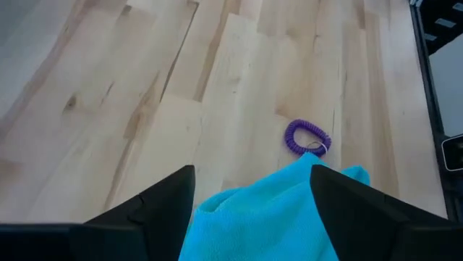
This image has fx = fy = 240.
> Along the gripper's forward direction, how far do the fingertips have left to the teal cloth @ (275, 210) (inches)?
2.4
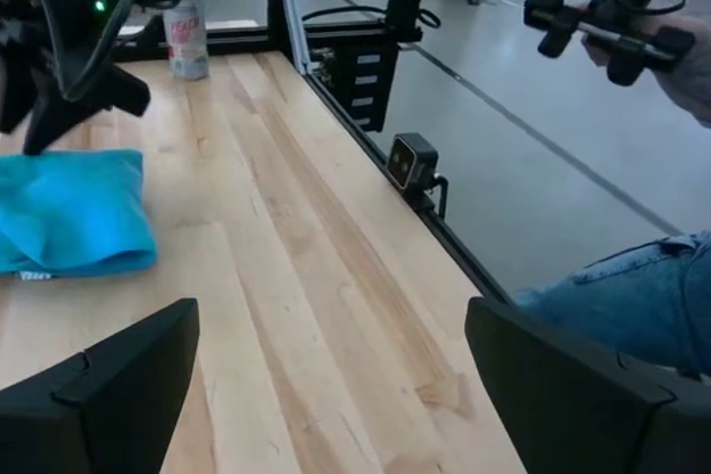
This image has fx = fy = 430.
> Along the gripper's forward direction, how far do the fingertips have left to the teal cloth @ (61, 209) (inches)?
8.9
